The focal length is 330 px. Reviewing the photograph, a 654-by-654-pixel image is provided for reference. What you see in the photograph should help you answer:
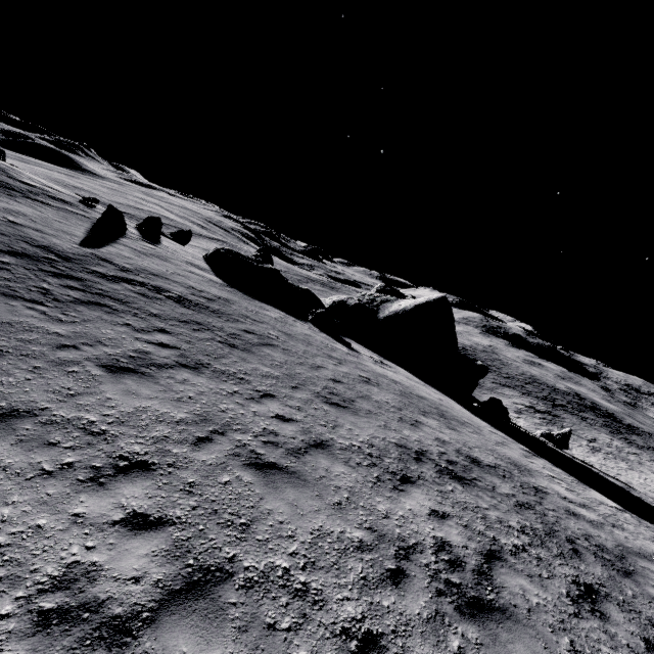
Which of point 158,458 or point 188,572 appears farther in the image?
point 158,458

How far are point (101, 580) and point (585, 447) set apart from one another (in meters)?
50.7

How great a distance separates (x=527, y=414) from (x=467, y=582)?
159ft

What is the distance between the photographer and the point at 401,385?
15.5 m

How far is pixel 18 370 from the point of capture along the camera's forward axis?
20.4 ft

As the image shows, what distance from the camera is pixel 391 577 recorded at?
513 cm

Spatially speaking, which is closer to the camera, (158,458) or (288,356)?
(158,458)

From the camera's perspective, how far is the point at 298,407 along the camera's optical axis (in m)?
9.16

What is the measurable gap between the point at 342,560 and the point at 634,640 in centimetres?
577

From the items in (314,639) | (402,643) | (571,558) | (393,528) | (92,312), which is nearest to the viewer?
(314,639)

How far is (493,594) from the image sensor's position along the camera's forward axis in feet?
18.4

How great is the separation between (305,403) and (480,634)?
6002 millimetres

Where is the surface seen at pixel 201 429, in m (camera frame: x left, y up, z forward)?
(2.55, -2.09, 6.66)

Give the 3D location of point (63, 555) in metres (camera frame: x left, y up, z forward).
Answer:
(3.00, -2.60, 3.72)

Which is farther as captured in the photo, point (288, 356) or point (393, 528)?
point (288, 356)

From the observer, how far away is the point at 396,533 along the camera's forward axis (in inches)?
239

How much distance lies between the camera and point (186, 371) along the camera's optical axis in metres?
8.57

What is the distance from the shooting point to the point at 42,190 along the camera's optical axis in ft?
72.7

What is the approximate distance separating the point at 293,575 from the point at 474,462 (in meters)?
7.98

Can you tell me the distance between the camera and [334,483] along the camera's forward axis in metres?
6.70

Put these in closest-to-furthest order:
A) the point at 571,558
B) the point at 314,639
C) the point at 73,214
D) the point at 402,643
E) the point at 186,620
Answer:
1. the point at 186,620
2. the point at 314,639
3. the point at 402,643
4. the point at 571,558
5. the point at 73,214

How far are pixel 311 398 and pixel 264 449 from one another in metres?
3.30

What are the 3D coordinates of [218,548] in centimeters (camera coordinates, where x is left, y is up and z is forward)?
(150, -304, 450)
